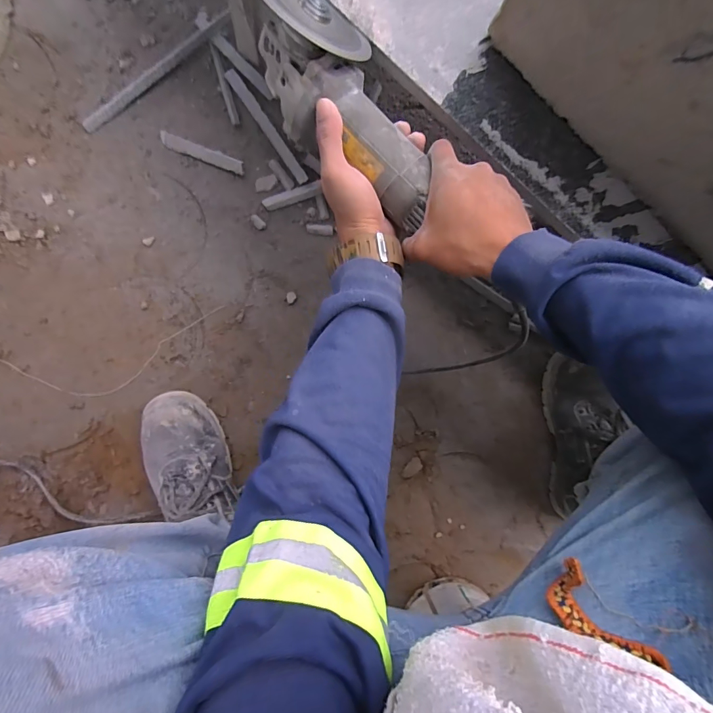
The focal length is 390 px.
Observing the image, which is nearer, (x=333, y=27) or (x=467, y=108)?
(x=333, y=27)

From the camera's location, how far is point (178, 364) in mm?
587

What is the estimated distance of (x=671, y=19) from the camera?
0.839 ft

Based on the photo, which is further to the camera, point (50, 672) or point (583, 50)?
point (583, 50)

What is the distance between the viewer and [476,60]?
0.36m

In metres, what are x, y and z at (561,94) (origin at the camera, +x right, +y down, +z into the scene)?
(0.185, -0.237, 0.354)

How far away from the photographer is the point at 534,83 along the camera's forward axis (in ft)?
1.18

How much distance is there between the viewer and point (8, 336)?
56.5cm

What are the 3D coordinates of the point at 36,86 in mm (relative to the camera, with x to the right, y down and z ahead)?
(-455, -383, 557)

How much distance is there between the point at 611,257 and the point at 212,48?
0.63 meters

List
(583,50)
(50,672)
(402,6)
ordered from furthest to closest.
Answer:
(402,6), (583,50), (50,672)

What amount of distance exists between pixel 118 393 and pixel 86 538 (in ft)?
1.11

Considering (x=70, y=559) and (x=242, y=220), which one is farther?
(x=242, y=220)

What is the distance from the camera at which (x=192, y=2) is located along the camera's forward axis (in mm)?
573

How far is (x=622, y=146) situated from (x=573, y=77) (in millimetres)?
77

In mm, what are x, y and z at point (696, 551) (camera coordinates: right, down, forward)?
(207, 118, 238)

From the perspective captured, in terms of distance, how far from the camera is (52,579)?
0.629 feet

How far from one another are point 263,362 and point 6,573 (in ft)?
1.39

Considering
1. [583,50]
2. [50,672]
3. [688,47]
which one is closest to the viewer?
[50,672]

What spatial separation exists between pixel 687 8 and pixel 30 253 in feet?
2.41

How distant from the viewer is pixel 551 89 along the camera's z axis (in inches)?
14.01

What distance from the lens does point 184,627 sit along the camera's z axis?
0.21m

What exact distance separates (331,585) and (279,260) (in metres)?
0.48
